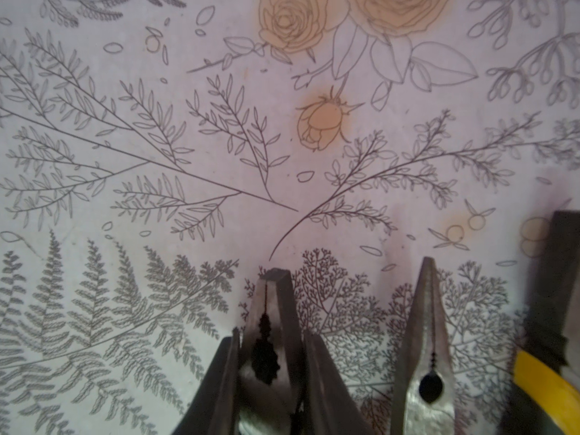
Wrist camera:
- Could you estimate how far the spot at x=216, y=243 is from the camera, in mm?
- 102 mm.
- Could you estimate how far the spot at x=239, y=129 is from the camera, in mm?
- 98 mm.
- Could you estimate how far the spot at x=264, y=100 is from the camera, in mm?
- 97 mm.
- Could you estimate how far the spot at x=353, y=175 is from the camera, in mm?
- 101 mm.
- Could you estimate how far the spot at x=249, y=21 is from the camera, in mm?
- 94 mm.
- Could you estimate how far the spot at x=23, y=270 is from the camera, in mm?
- 101 mm.
